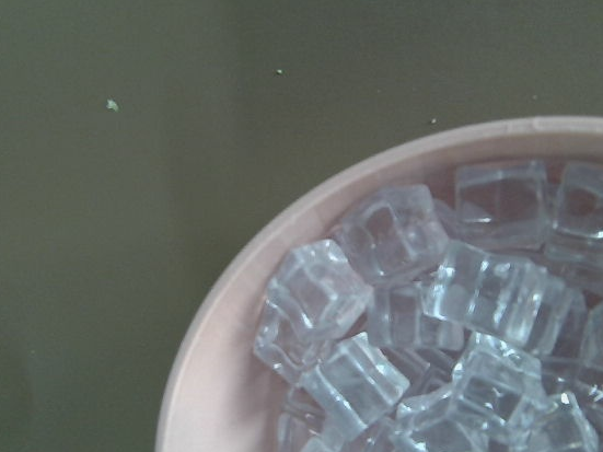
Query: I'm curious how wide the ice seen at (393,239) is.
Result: Close to 2.9 cm.
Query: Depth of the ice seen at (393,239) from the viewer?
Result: That's 14.8 cm.
